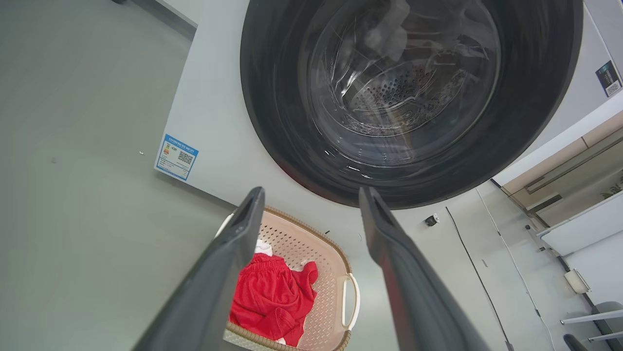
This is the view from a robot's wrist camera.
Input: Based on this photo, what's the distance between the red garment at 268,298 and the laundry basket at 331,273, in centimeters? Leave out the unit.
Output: 15.5
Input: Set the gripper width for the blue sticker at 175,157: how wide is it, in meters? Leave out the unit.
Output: 0.072
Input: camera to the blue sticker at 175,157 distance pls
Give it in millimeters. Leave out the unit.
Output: 501
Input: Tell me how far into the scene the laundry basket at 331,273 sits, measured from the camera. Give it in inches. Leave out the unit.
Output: 21.3
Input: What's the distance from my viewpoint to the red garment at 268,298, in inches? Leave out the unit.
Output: 18.2
